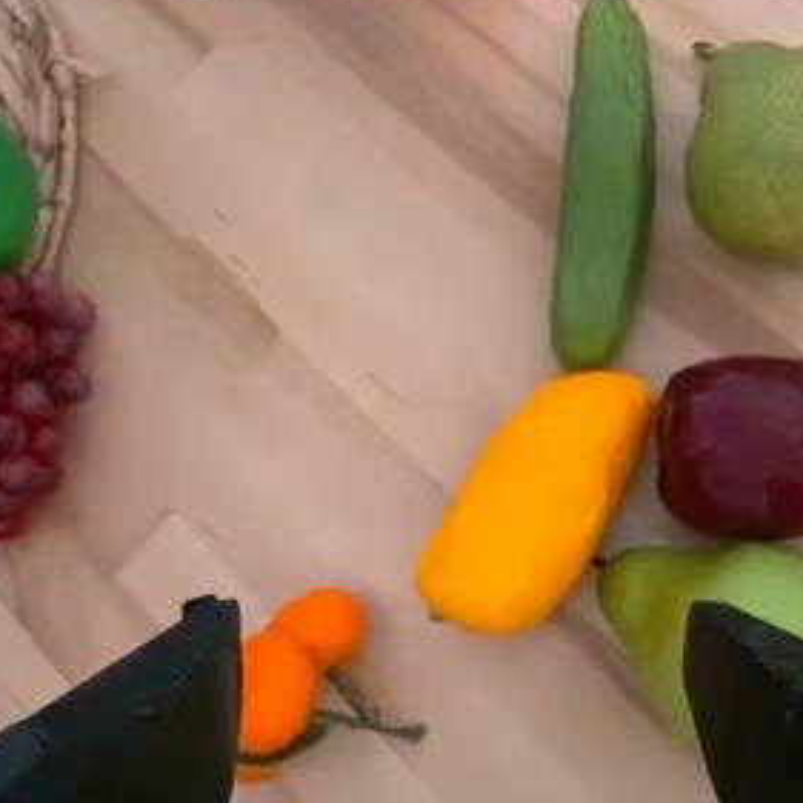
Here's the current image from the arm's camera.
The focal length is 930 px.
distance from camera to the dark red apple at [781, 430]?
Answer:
0.312 metres
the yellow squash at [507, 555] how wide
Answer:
0.052 metres
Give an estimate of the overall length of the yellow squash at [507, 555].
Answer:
0.112 metres
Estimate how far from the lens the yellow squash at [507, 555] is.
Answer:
0.336 metres
